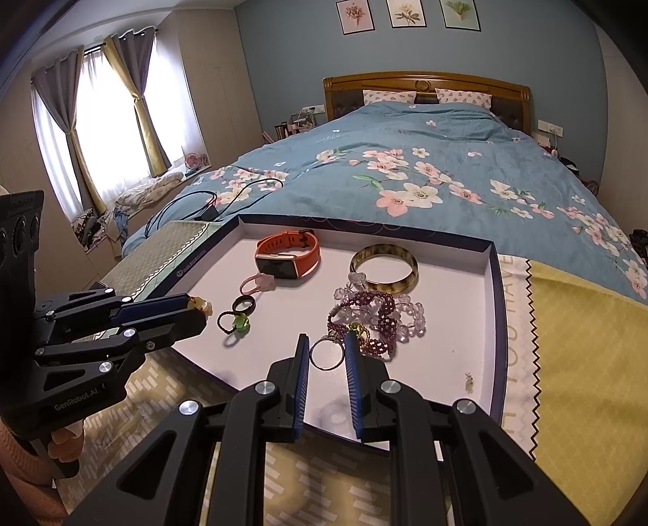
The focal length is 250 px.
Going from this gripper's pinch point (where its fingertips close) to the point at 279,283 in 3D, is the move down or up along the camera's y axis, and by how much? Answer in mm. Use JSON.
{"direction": "up", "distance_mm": 33}

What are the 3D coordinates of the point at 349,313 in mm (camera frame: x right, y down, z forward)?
(18, 26, 188)

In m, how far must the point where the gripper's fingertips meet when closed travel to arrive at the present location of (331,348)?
0.047

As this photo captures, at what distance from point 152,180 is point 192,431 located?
8.290ft

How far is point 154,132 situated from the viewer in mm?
1648

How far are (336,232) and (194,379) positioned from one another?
195 mm

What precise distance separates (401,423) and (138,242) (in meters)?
0.997

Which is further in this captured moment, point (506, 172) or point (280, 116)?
point (280, 116)

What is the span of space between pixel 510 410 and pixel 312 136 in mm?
1376

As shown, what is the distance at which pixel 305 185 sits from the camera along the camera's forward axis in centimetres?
54.1

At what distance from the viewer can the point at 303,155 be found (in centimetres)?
93.1

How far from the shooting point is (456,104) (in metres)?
1.245

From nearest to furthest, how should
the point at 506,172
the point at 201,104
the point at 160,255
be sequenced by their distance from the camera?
1. the point at 160,255
2. the point at 506,172
3. the point at 201,104

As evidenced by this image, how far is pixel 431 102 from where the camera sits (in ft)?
4.665

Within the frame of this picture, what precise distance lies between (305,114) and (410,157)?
2.020 metres

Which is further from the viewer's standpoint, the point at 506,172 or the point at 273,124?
the point at 273,124

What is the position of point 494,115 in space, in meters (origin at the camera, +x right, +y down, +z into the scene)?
(1.185, -1.158, 1.144)

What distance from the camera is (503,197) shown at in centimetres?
51.2

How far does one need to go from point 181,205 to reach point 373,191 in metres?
0.690

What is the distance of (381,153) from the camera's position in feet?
2.162

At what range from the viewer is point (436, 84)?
1344 mm

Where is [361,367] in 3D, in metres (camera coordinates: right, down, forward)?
(0.014, 0.034, 0.093)

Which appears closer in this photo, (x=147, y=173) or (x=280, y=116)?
(x=147, y=173)

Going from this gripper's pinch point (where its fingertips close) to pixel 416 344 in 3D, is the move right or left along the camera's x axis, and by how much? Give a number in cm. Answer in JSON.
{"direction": "right", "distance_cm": 6.3}

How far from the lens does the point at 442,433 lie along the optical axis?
0.062 m

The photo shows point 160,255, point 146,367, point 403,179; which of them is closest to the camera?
point 146,367

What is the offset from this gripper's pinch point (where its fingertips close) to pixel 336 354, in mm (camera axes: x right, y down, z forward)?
(7, 16, 41)
